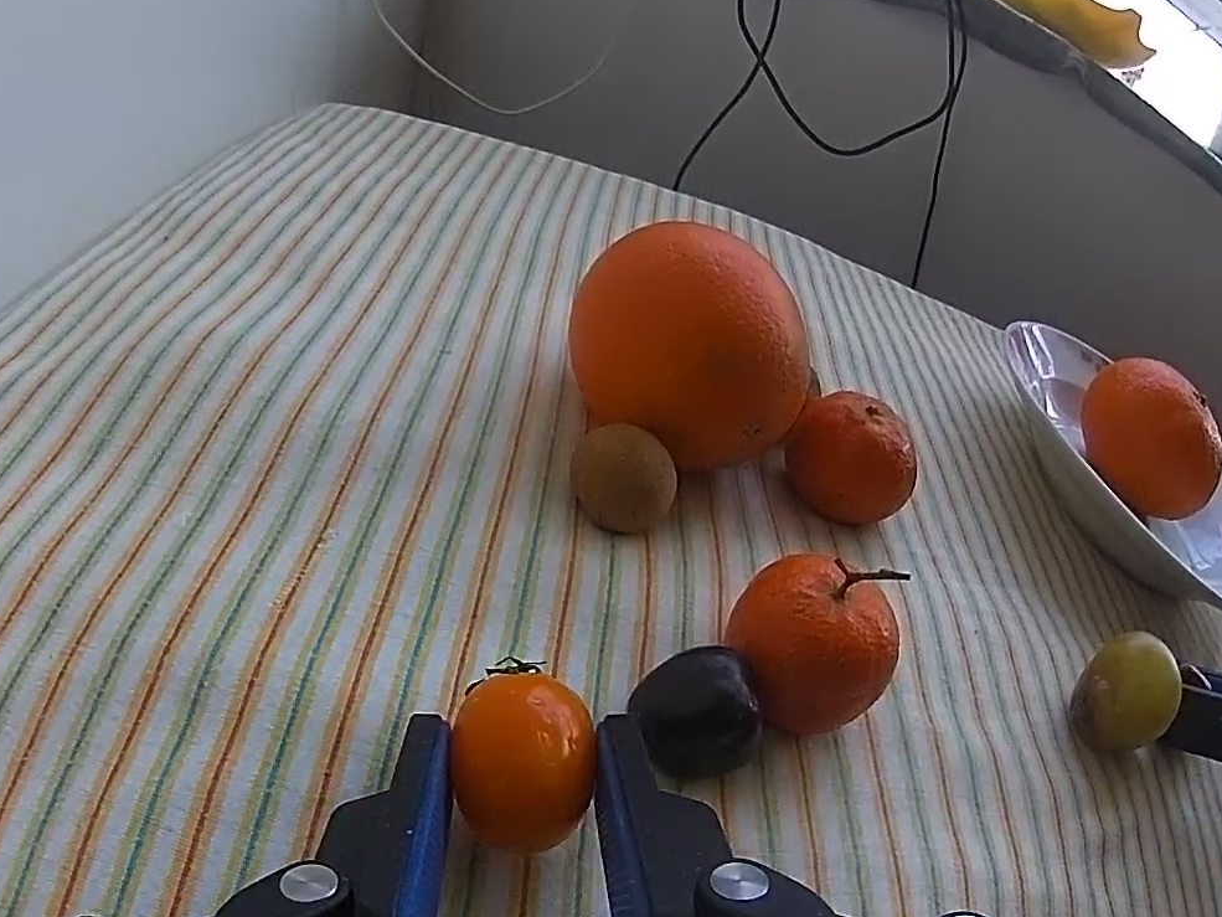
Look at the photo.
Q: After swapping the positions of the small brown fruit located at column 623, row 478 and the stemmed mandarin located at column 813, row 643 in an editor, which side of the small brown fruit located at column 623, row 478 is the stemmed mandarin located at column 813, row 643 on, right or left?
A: left
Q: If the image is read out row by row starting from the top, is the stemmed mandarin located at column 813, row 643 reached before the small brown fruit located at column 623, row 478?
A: no
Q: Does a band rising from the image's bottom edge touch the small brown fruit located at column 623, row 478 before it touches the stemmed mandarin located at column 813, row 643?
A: no
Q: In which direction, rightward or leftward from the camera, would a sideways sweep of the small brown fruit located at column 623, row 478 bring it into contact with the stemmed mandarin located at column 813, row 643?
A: rightward
